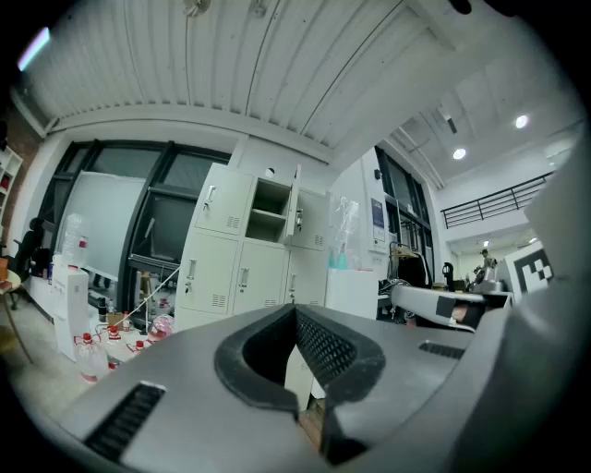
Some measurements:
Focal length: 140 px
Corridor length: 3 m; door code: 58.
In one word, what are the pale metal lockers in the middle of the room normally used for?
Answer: Storage
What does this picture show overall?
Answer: A wide-angle view from a gripper's camera of an indoor room with pale metal lockers, large dark-framed windows and a white ribbed ceiling.
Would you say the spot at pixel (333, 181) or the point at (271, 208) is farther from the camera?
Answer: spot at pixel (333, 181)
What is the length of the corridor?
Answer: 3 m
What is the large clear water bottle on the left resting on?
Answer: A white water dispenser
